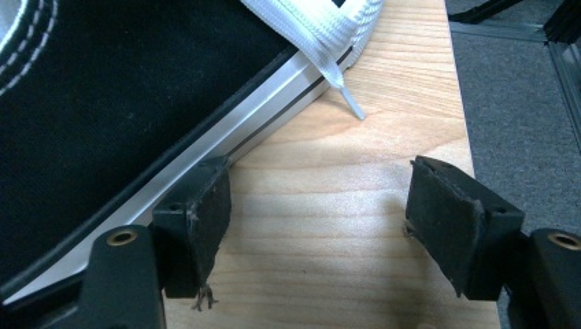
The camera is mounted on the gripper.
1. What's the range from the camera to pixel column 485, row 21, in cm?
approx. 109.7 cm
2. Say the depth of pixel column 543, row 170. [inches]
approx. 31.5 in
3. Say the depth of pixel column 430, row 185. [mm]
approx. 80 mm
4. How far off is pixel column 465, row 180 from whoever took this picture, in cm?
approx. 7.6 cm
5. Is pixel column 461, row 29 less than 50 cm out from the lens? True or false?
false
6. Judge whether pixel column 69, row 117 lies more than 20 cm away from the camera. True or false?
false
